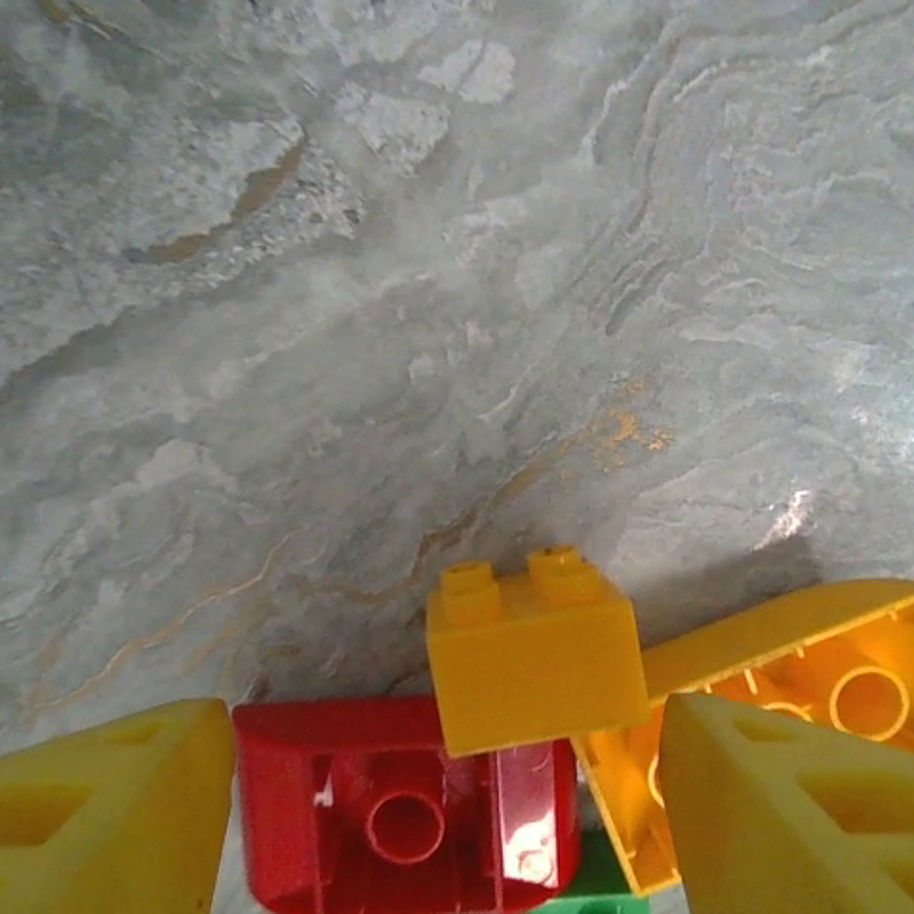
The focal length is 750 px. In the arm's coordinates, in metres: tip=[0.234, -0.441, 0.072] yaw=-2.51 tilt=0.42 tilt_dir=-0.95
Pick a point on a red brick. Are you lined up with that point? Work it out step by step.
Red brick: pixel (385, 819)
Going straight down, the gripper lands at: (442, 685)
Error right in the image: about -0.009 m
Error up in the image: about -0.028 m
Image right, in the arm's axes = (cos(yaw), sin(yaw)) = (cos(-2.51), sin(-2.51)) = (-0.807, -0.590)
Image up, in the arm's axes = (-sin(yaw), cos(yaw)) = (0.590, -0.807)
Move = error right * image right + error up * image up = -0.009 * (-0.807, -0.590) + (-0.028) * (0.590, -0.807) = (-0.009, 0.028) m
Goal = tip + move = (0.234, -0.441) + (-0.009, 0.028) = (0.225, -0.413) m
Distance to move = sqrt((-0.009)^2 + 0.028^2) = 0.029 m
Lined up (within 0.02 m)? 0.029 >= 0.02, so no
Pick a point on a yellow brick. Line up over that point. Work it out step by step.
Yellow brick: pixel (537, 667)
Going straight down, the gripper lands at: (442, 685)
Error right in the image: about 0.015 m
Error up in the image: about 0.002 m
Image right, in the arm's axes = (cos(yaw), sin(yaw)) = (cos(-2.51), sin(-2.51)) = (-0.807, -0.590)
Image up, in the arm's axes = (-sin(yaw), cos(yaw)) = (0.590, -0.807)
Move = error right * image right + error up * image up = 0.015 * (-0.807, -0.590) + 0.002 * (0.590, -0.807) = (-0.011, -0.010) m
Goal = tip + move = (0.234, -0.441) + (-0.011, -0.010) = (0.223, -0.451) m
Distance to move = sqrt((-0.011)^2 + (-0.010)^2) = 0.015 m
Lined up already (within 0.02 m)? 0.015 < 0.02, so yes
